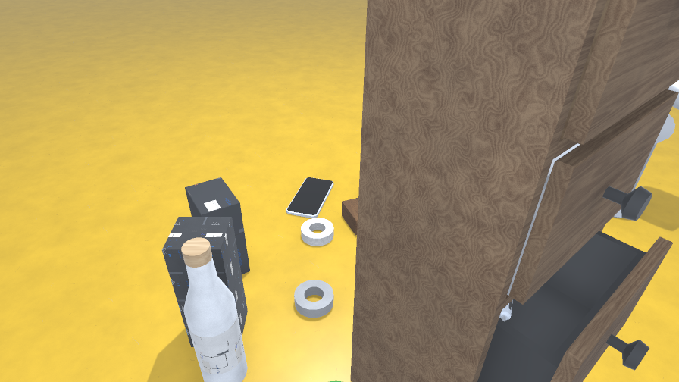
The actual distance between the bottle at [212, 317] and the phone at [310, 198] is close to 18.4 inches.
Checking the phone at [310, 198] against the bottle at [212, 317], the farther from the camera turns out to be the phone.
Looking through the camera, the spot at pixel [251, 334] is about 25.0 inches away.
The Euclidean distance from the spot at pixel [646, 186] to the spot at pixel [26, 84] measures 77.9 inches.
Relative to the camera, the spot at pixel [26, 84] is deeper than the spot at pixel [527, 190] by 49.5 inches.
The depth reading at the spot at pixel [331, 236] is 32.0 inches.
